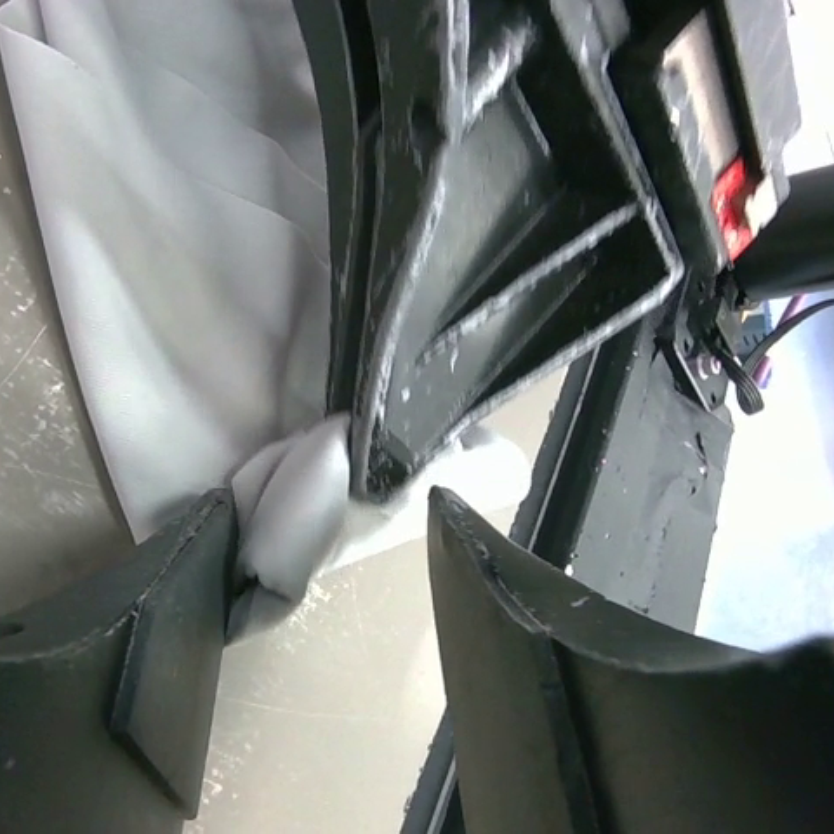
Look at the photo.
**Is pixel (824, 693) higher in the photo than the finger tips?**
No.

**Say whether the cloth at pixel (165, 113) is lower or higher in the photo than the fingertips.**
Higher.

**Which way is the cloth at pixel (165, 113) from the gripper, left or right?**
Left.

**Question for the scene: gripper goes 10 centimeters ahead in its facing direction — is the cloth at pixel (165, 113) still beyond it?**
No.

